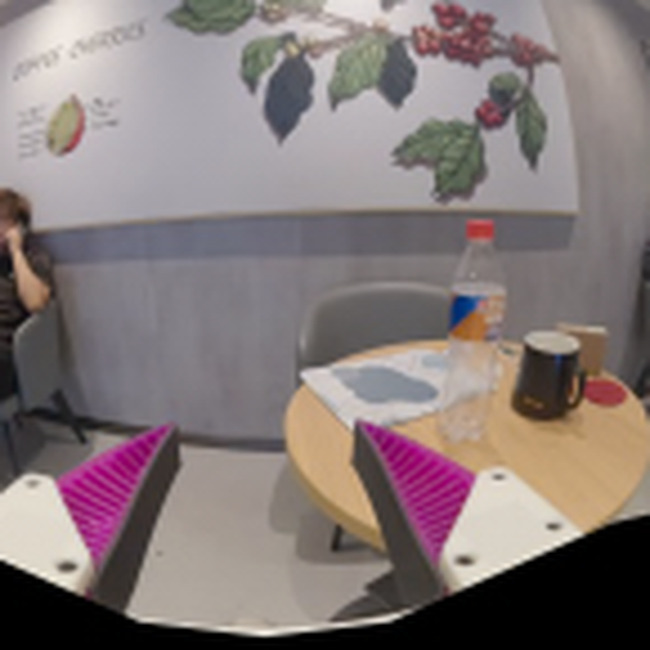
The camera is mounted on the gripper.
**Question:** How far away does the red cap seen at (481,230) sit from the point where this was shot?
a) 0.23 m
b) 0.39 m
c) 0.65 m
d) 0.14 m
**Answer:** b

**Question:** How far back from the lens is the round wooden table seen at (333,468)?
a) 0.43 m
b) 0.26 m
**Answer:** a

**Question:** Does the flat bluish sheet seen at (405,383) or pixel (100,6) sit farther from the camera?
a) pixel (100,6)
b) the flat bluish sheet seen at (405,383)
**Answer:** a

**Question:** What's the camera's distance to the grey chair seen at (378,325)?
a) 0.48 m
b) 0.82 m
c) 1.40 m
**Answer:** c

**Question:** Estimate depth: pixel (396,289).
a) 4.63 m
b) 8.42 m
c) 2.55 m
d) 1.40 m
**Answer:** d

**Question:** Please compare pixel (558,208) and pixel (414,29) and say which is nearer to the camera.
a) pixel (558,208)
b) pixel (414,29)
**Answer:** b

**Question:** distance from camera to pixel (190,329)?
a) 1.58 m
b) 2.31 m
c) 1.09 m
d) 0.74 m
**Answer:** a

